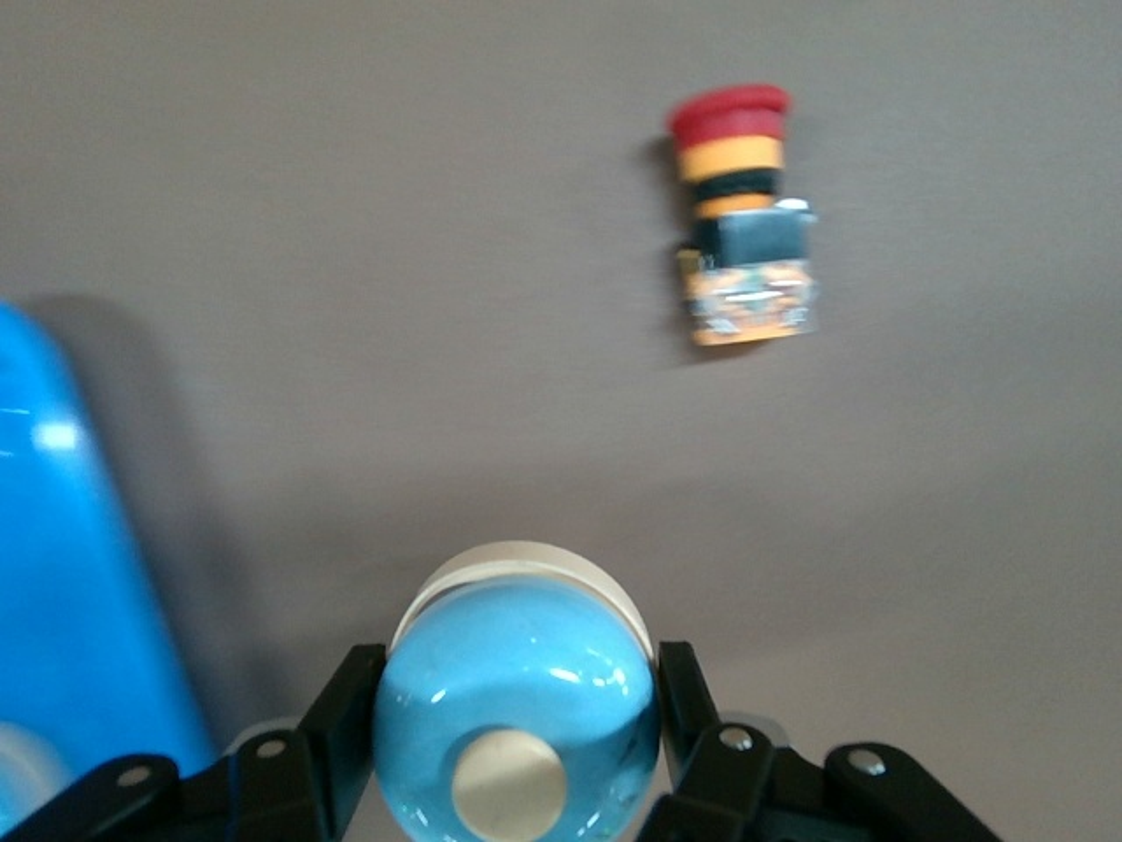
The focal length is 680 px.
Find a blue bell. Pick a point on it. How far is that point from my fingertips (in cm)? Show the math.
Where the fingertips would meet: pixel (520, 671), depth: about 16.4 cm
Blue bell: pixel (519, 693), depth: about 11.8 cm
Ahead = object depth - fingertip depth = 11.8 - 16.4 = -4.6 cm
Right of the fingertips: about 0.3 cm
Down from the fingertips: about -1.3 cm
Straight-line distance = sqrt(ahead^2 + right^2 + down^2) = sqrt((-4.6)^2 + 0.3^2 + (-1.3)^2) = 4.8 cm
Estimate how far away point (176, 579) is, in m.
0.238
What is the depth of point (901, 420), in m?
0.241
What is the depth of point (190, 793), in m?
0.107
